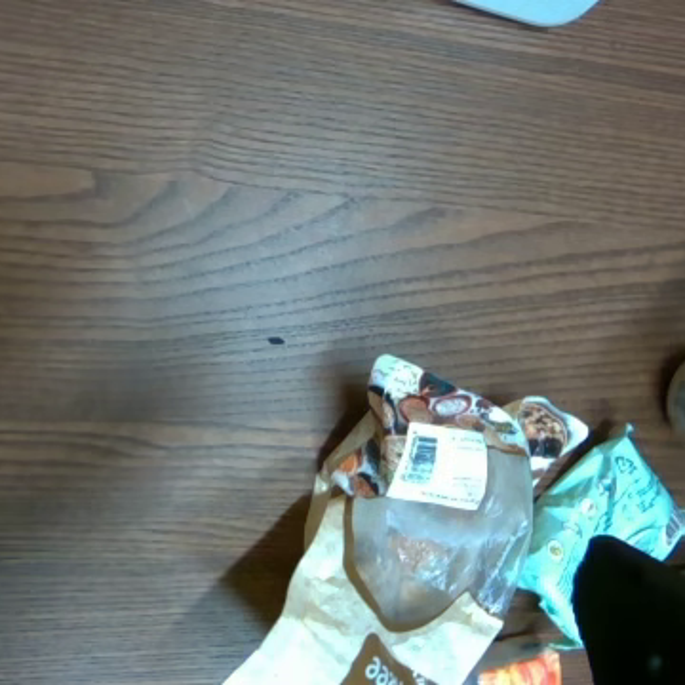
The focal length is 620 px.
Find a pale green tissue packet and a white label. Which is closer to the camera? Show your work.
Pale green tissue packet: at (606, 501), depth ≈ 34.9 cm
White label: at (440, 469), depth ≈ 29.1 cm
Depths: 29.1 < 34.9
Answer: white label
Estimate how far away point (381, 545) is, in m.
0.313
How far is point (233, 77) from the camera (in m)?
0.313
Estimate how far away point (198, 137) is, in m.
0.311
